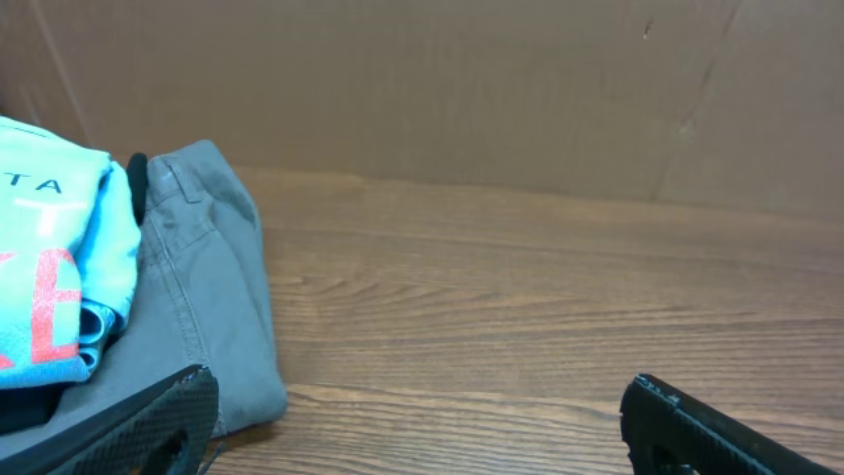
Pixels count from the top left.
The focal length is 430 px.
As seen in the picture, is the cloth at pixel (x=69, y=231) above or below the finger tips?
above

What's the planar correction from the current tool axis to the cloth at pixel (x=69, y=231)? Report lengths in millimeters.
left: 184mm / down: 21mm

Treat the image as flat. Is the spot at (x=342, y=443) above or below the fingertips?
below

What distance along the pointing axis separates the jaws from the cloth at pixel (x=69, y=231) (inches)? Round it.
around 5in

